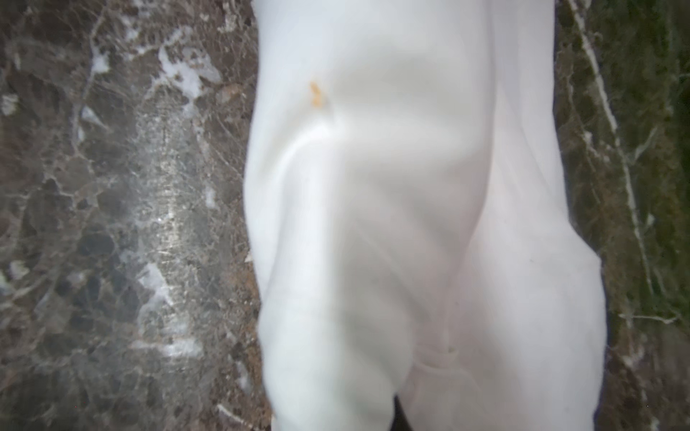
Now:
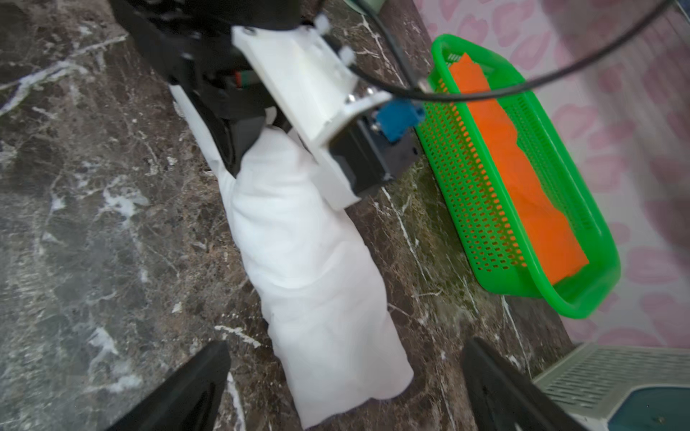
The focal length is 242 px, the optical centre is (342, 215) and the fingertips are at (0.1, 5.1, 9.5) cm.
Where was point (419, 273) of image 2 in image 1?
[641, 278]
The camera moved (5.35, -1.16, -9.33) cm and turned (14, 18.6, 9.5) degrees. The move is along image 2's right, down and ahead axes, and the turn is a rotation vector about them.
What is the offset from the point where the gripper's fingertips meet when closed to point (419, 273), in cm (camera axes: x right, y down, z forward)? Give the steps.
Same point in image 1: (641, 278)
Lens distortion: small
With the camera's turn undone = (641, 278) rotated by (-14, -18.6, -9.5) degrees = (515, 284)
Shift in x = 515 − 419 = 96 px
Pixels from centre = 515 − 342 = 173 px
Depth = (focal length × move right − pixels from centre × move ahead) / shift = (242 × 5.35 − 173 × (-9.33)) / 96 = (1294.7 − (-1614.09)) / 96 = 2908.79 / 96 = 30.3 cm
Right of the camera ≈ 9.6 cm
Down from the camera ≈ 6.7 cm
From the fingertips = (right, down, depth) − fingertips = (9.6, 6.7, 30.3) − (0.1, 5.1, 9.5) = (9.5, 1.6, 20.8) cm
If I closed now, would that point be between the fingertips? no
